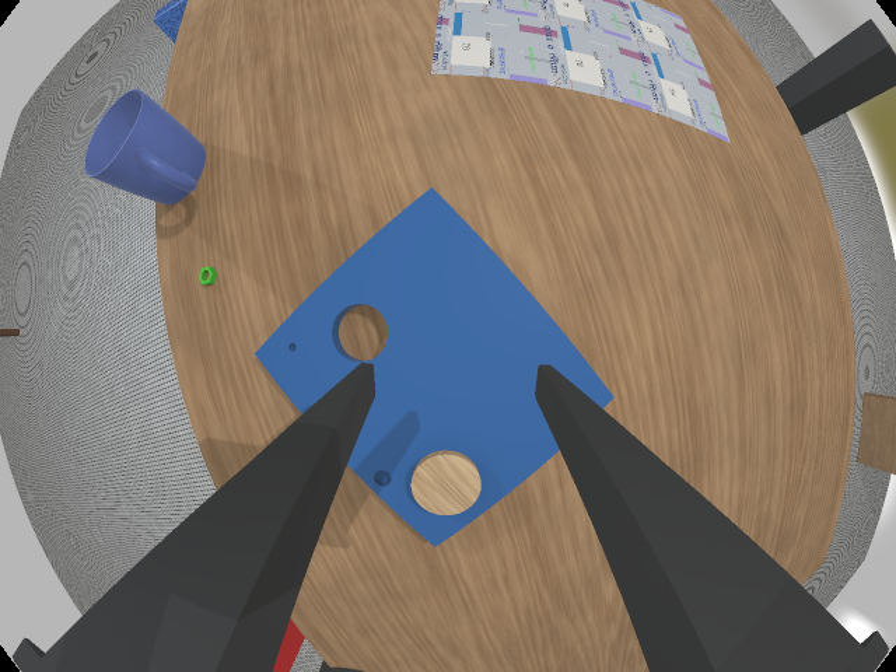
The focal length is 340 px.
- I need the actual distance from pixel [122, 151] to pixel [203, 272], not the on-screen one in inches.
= 4.5
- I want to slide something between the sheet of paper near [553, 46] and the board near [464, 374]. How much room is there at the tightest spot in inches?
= 4.5
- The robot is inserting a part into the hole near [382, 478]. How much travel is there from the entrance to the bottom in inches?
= 0.3
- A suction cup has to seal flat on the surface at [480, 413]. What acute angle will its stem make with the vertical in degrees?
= 0
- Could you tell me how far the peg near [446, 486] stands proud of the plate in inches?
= 0.3
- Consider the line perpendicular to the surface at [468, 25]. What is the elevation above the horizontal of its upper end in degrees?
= 90
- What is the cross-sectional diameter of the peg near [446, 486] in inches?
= 1.7
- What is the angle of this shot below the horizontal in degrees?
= 89
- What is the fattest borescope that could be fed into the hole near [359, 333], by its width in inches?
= 1.4
